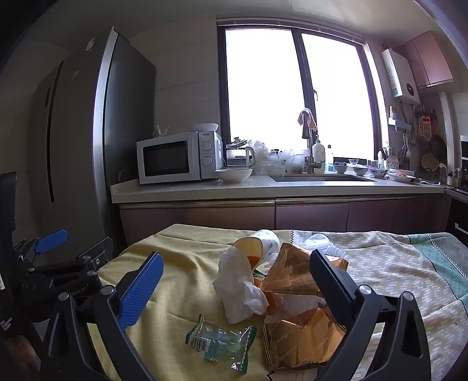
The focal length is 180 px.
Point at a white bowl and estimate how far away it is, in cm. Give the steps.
Location: (230, 175)
Edges: (218, 176), (250, 174)
Span in pixels = sqrt((250 - 218)^2 + (176 - 174)^2) = 32 px
Real span ≈ 15.2 cm
Distance = focal length * real span / span in pixels = 180 * 15.2 / 32 = 85.5 cm
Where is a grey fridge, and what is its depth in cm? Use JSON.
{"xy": [91, 142], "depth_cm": 56.9}
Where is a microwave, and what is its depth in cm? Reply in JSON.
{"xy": [184, 156], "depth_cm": 85.0}
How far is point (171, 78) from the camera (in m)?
1.065
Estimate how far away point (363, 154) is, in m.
1.259
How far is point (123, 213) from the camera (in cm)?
73.7
